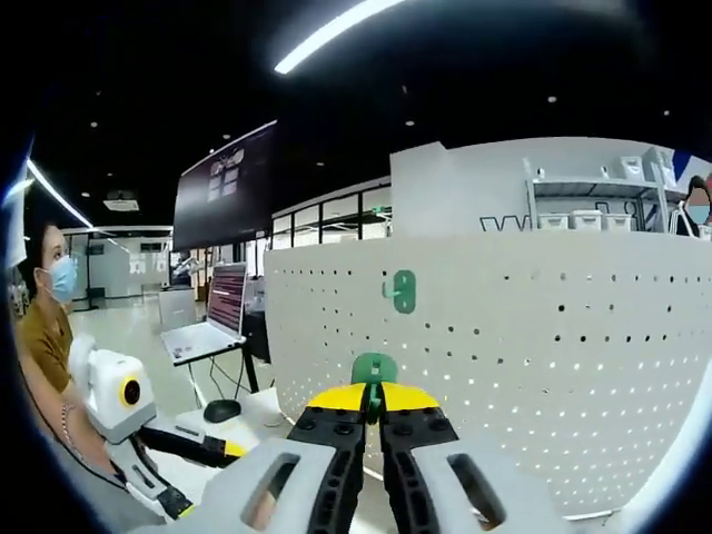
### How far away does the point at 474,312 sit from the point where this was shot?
7.8 inches.

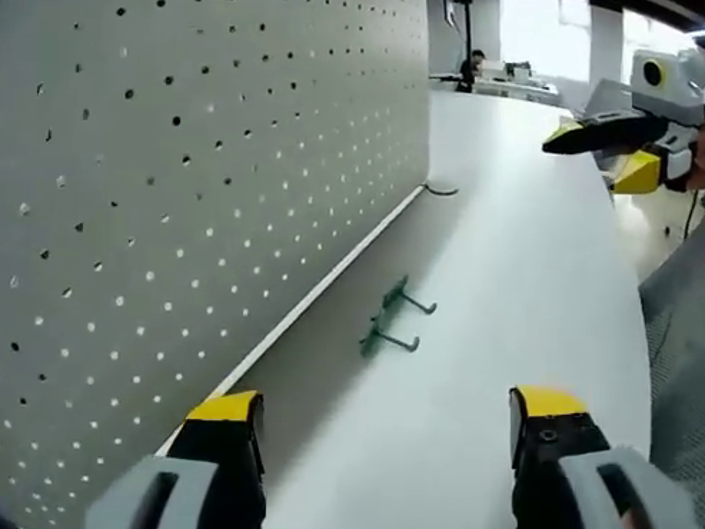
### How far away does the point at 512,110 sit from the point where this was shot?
44.0 inches.

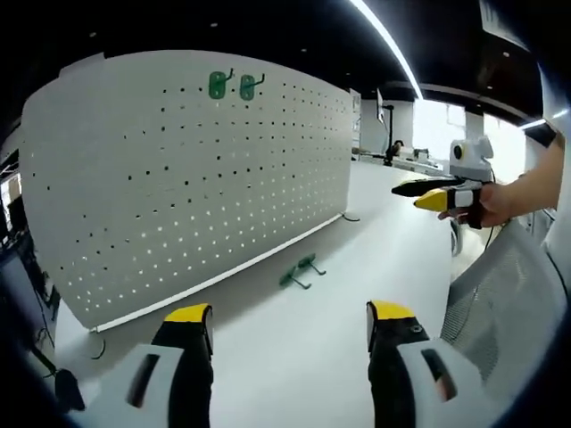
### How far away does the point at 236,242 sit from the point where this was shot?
12.5 inches.

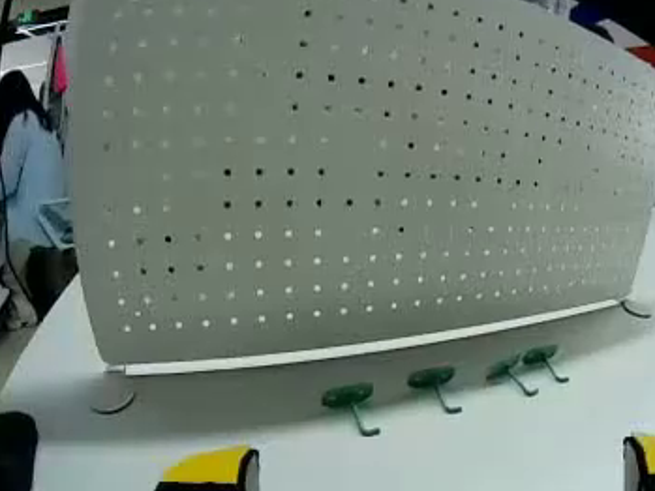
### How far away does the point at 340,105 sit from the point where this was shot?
12.2 inches.

